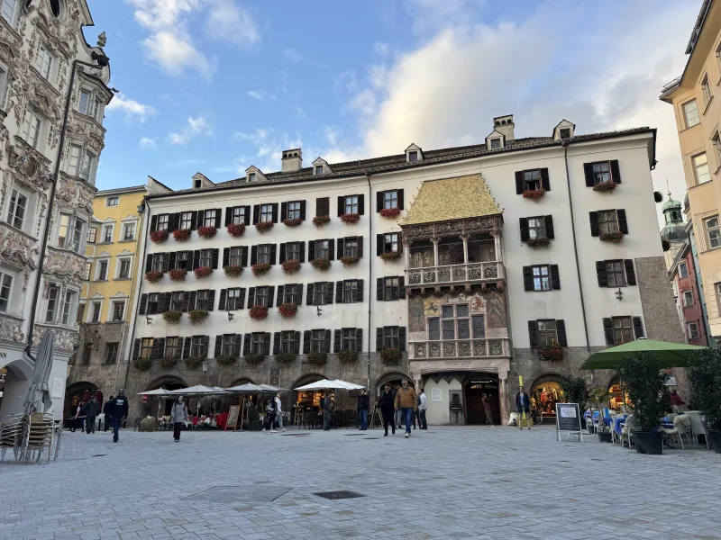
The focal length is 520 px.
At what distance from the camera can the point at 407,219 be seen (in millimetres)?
34031

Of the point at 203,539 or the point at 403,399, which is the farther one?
the point at 403,399

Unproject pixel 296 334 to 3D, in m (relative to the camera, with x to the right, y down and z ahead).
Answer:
(-4.42, 4.42, 35.38)

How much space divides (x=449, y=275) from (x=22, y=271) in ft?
74.1

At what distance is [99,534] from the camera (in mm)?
5801

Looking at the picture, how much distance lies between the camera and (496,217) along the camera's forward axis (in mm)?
32156

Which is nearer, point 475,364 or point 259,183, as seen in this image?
point 475,364

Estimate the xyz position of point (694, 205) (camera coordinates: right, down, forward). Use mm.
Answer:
(17511, -3379, 27031)

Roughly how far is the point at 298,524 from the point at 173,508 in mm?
2096

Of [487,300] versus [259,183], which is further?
[259,183]

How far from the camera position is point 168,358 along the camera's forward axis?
3709cm

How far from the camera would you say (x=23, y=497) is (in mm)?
8203

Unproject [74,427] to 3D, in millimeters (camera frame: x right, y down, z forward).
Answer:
(-15882, 8779, 28609)

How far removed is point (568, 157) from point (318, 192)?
17320 mm

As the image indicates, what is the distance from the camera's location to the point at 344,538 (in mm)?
5555

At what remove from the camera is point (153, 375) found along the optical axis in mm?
37219

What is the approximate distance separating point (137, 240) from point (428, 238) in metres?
23.4

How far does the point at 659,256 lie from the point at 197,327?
30.7 m

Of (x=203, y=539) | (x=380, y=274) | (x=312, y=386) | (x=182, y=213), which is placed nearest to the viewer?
(x=203, y=539)

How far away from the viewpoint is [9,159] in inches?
816

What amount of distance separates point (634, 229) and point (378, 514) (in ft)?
97.9

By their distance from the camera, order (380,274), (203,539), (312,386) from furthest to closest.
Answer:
(380,274)
(312,386)
(203,539)

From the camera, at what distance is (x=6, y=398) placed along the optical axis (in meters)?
22.3
